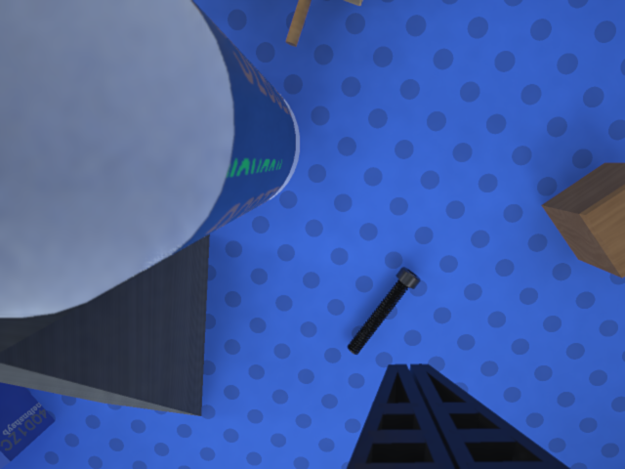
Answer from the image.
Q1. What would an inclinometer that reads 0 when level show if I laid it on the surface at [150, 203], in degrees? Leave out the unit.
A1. 67

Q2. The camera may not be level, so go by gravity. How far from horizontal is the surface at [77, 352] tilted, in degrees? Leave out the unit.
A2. 90

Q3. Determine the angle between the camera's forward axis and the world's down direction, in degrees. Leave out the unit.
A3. 12

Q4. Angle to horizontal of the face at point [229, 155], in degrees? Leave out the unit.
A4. 89

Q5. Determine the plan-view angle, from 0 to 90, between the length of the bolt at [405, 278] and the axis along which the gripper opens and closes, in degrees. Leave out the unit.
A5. 55

